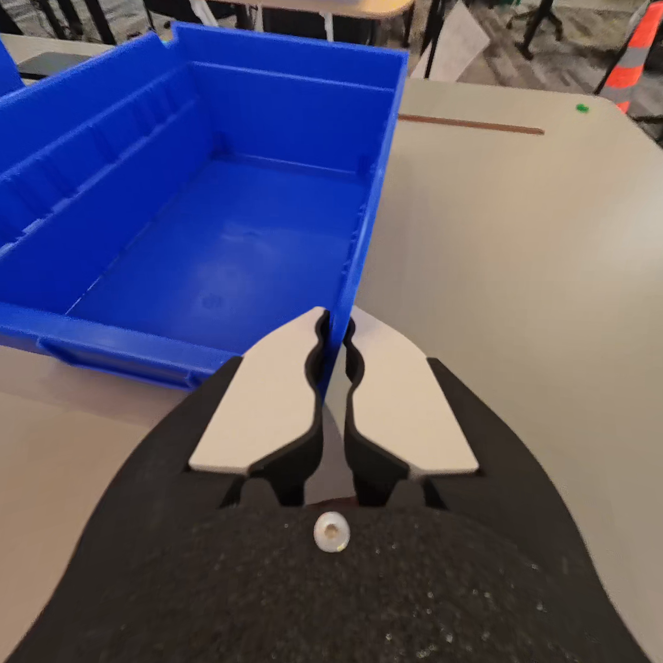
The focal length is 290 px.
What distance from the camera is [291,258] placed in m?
0.246

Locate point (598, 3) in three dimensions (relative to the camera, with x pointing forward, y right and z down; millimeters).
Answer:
(4312, 4017, -4934)

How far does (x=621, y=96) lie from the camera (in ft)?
4.012

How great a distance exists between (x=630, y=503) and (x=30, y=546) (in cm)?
30.1

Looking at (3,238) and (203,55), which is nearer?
(3,238)

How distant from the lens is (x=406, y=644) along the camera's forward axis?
0.126 ft

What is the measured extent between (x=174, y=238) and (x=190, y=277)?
0.052 m

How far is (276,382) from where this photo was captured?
0.085m

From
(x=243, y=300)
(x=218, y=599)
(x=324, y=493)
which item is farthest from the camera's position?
(x=243, y=300)

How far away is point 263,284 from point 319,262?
0.051 m

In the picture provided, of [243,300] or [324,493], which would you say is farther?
[243,300]

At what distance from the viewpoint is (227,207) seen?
0.279 meters

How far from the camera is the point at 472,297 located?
23.2 centimetres

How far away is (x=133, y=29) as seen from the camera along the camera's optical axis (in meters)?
2.854

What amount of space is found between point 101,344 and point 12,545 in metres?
0.105

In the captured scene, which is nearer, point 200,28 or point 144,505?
point 144,505

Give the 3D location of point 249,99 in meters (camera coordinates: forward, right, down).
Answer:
(0.283, -0.080, -0.226)

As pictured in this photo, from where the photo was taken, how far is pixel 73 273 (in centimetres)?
20.8

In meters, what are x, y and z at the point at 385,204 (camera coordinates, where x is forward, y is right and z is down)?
(0.297, 0.055, -0.131)

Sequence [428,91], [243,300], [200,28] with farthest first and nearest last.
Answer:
[428,91], [200,28], [243,300]

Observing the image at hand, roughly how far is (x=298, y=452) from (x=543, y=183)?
413mm

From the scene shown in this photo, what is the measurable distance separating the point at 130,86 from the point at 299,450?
0.306 metres

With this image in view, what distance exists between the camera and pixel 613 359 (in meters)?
0.205
